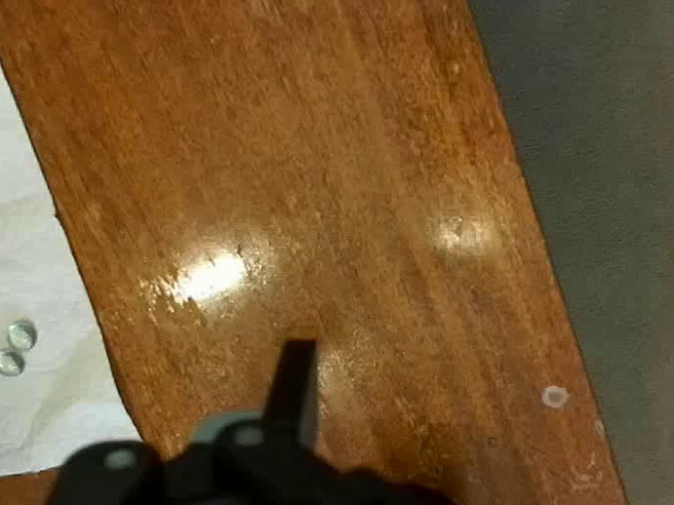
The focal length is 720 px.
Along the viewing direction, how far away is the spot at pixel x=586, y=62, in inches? 44.8 in, roughly.
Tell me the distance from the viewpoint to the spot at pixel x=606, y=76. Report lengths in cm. Around 113.9 cm.
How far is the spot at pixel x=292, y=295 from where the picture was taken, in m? Maybe 0.429 m.
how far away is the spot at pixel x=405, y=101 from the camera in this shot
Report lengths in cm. Roughly 38.8 cm.
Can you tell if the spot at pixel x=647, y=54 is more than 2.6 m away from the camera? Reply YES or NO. NO
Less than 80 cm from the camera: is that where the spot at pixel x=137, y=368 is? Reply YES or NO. YES
